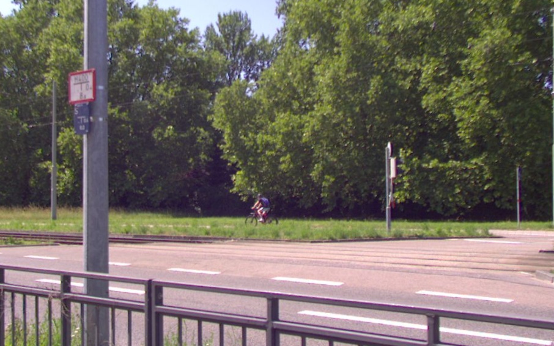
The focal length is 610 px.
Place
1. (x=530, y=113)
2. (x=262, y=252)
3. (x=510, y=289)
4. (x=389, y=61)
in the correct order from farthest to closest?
1. (x=389, y=61)
2. (x=530, y=113)
3. (x=262, y=252)
4. (x=510, y=289)

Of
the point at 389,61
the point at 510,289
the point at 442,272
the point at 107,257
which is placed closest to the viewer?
the point at 510,289

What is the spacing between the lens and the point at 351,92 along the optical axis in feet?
138

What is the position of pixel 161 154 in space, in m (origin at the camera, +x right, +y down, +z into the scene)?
(-10.93, -1.72, 56.47)

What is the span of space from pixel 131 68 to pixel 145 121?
253 inches

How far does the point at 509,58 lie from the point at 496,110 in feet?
9.54

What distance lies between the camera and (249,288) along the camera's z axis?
11067mm

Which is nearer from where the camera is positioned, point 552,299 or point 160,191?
point 552,299

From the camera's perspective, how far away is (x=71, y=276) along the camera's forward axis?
12.5 metres

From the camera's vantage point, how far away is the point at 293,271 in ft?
44.3

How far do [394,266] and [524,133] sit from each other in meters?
25.5

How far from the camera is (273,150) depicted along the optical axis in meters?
44.8

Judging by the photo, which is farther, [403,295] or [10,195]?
[10,195]

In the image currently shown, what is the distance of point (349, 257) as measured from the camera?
16.5 meters

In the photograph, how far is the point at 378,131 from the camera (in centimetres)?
4713

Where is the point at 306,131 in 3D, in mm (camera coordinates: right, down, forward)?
(1929, -2787, 42636)

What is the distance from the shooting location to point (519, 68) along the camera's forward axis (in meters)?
36.1

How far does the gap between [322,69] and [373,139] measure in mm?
6332

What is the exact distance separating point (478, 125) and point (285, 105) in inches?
705

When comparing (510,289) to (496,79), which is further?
(496,79)

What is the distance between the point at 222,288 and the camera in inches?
424

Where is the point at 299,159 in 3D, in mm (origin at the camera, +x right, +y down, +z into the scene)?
(1473, -883, 43851)

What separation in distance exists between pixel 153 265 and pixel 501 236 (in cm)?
1653
